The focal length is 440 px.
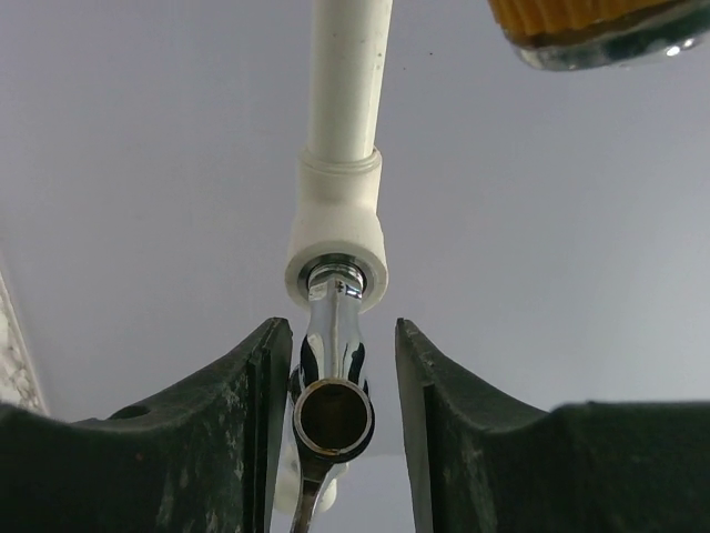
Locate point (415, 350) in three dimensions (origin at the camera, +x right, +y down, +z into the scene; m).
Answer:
(0.014, 0.020, 0.107)

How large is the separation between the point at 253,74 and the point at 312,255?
0.371m

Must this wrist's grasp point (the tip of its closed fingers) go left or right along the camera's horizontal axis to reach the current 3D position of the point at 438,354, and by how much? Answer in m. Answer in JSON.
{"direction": "right", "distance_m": 0.025}

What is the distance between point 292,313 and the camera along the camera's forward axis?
0.591 m

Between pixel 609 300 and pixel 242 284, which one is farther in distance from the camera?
pixel 609 300

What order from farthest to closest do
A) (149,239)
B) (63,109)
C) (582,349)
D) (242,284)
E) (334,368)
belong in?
1. (582,349)
2. (242,284)
3. (149,239)
4. (63,109)
5. (334,368)

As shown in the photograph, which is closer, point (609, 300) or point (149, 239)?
point (149, 239)

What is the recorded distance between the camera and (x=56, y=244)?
20.14 inches

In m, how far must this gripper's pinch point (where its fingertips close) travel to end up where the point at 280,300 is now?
0.443

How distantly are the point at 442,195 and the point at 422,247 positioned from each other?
70mm

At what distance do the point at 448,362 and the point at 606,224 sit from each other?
54.4cm

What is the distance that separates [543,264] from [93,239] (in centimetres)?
56.3

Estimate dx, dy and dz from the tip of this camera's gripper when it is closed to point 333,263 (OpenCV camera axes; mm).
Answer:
(-3, -22, 2)

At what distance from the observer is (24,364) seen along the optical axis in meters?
0.571

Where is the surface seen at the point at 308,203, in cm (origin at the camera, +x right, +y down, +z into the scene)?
(-1.9, -2.5, 16.4)

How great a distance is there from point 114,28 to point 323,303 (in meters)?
0.434

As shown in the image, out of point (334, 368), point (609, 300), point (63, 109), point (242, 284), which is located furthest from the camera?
point (609, 300)

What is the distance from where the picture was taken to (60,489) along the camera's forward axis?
39mm

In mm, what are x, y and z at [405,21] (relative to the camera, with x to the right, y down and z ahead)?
(47, -248, 432)

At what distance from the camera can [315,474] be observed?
0.360 ft

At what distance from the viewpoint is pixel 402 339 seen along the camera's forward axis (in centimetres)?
12.3

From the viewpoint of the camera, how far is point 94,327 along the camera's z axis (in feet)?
1.869

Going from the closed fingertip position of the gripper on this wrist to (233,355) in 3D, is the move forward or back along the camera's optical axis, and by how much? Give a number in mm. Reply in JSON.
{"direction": "back", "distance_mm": 44}

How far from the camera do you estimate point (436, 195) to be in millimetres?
520

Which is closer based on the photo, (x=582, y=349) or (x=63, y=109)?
(x=63, y=109)

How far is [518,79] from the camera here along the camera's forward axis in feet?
1.521

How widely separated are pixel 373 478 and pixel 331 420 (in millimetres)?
658
